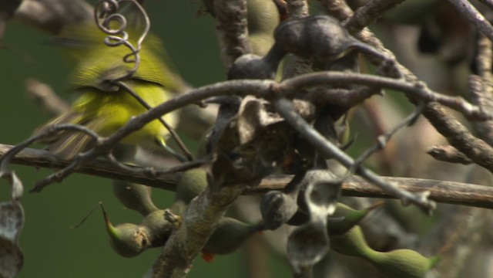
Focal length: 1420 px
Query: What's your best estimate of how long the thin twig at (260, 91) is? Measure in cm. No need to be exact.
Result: About 16 cm, I think.
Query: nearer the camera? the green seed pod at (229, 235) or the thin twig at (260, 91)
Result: The thin twig is nearer the lens.
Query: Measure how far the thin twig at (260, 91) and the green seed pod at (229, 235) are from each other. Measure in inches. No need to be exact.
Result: Best guess: 7 in.
